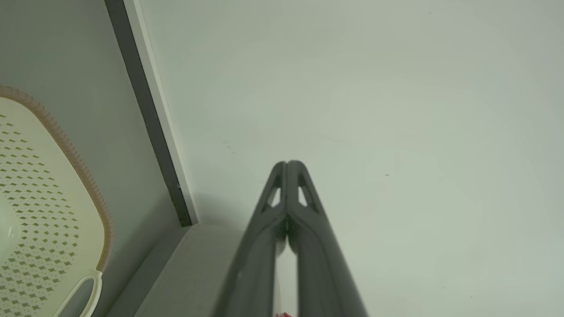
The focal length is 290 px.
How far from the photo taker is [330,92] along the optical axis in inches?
15.24

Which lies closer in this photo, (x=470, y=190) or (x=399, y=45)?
(x=399, y=45)

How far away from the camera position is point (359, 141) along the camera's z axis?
417 millimetres

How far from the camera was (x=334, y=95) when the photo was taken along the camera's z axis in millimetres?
387

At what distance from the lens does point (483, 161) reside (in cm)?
39.0

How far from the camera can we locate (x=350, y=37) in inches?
13.38

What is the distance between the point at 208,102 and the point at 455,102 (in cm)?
35.5

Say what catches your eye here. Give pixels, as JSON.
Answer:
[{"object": "side handle", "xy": [94, 296]}]

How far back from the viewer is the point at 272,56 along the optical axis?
0.382m

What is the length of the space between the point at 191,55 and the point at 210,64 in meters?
0.032

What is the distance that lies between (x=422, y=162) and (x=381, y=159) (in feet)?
0.183

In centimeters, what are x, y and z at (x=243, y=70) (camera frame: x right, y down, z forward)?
(-5.5, -12.8, 40.8)

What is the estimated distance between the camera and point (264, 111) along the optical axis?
440 millimetres

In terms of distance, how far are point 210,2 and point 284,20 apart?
0.343 feet

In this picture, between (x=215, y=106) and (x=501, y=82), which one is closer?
(x=501, y=82)

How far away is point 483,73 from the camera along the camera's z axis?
0.317 meters

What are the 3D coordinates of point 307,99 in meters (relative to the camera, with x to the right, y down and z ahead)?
(0.037, -0.085, 0.404)
